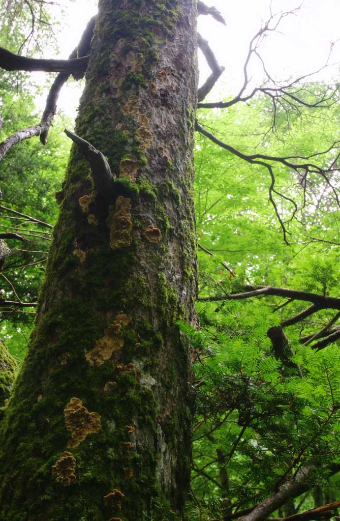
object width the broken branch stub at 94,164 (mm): 80
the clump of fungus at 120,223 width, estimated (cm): 12.6
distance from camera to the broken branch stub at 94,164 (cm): 223.1
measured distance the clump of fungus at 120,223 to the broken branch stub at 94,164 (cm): 31.8
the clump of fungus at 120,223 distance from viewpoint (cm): 236.4
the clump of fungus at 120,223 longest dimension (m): 0.265
